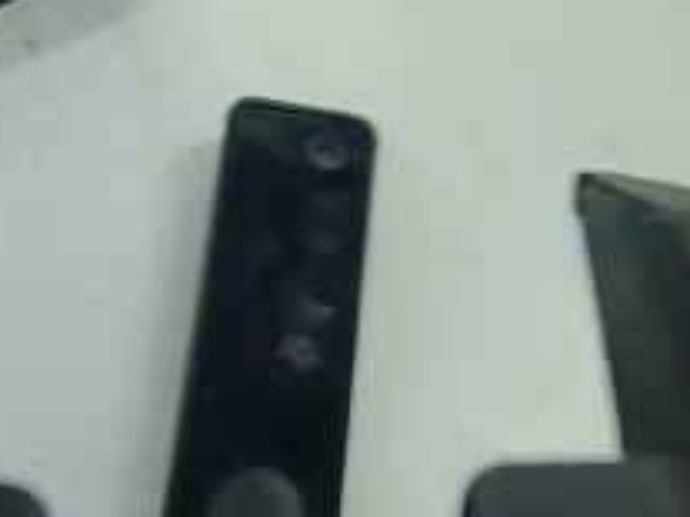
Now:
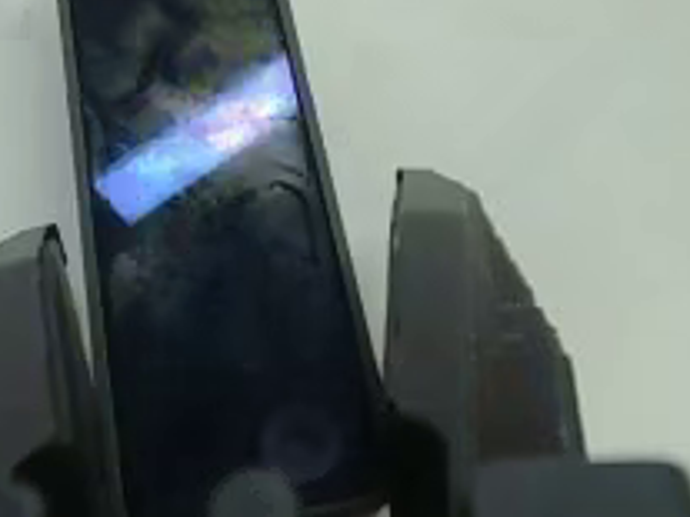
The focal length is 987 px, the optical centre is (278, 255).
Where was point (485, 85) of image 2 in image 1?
[537, 295]
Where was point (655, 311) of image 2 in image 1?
hidden
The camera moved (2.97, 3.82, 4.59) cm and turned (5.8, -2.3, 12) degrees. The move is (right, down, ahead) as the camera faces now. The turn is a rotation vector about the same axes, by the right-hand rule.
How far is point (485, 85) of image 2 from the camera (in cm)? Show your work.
Match in image 1: (537, 295)
Lens distortion: small
Corrected for the turn = (537, 295) rotated by (-5.8, 2.3, -12) degrees = (595, 336)
Shift in y = 336 − 85 = 251 px
Pixels from centre = 336 − 255 = 81 px
Depth = (focal length × move down − pixels from centre × move ahead) / shift = (987 × 3.82 − 81 × 4.59) / 251 = (3770.34 − 371.79) / 251 = 3398.55 / 251 = 13.5 cm
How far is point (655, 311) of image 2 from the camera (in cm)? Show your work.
Match in image 1: hidden, so can't triangulate
Depth by eye ≈ 12.0 cm
